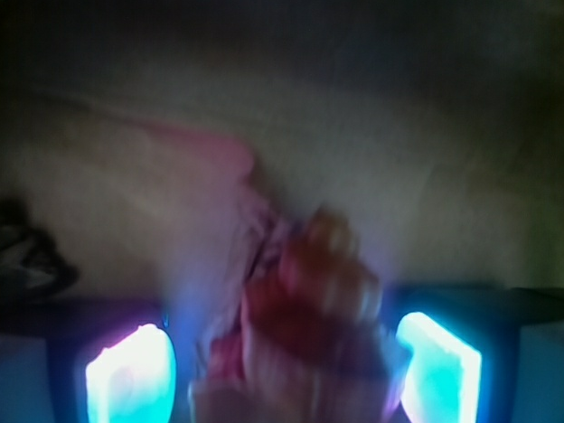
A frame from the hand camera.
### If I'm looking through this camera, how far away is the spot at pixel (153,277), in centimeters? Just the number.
6.0

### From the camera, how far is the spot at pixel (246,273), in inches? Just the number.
2.5

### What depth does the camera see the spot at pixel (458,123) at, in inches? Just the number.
2.6

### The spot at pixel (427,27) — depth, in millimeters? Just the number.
63

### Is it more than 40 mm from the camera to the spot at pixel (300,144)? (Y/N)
Y

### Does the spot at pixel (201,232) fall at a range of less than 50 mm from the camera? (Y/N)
N

